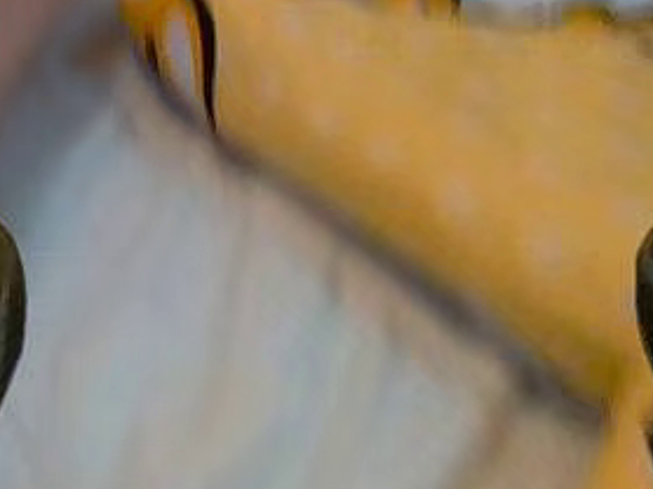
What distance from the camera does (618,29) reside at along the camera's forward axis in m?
0.387

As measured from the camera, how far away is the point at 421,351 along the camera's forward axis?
0.269m

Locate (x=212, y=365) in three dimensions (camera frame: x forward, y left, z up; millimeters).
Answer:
(263, 31, -33)

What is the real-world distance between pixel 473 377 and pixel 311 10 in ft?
0.456

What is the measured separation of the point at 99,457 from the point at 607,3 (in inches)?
11.25

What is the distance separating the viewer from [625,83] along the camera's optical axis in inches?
11.96

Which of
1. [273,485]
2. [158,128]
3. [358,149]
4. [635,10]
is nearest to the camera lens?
[273,485]

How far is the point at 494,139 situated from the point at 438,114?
1.9cm

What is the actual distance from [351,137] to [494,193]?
49 mm

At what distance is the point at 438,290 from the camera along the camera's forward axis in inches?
11.20

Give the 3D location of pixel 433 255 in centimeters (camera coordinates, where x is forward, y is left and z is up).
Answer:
(26.6, -2.9, -0.3)

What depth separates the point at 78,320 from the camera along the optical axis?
273 millimetres

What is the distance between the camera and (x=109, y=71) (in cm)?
36.7

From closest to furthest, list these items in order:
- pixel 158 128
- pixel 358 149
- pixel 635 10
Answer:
pixel 358 149 → pixel 158 128 → pixel 635 10

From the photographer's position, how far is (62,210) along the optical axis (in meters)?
0.307

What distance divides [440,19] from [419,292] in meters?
0.106

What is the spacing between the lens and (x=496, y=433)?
251 mm

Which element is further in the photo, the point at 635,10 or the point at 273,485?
the point at 635,10

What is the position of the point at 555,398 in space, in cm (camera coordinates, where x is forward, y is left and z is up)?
(25.8, -5.9, -4.0)

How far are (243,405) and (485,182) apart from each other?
0.291ft

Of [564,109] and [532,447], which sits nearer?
[532,447]

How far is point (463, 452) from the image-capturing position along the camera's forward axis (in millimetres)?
247
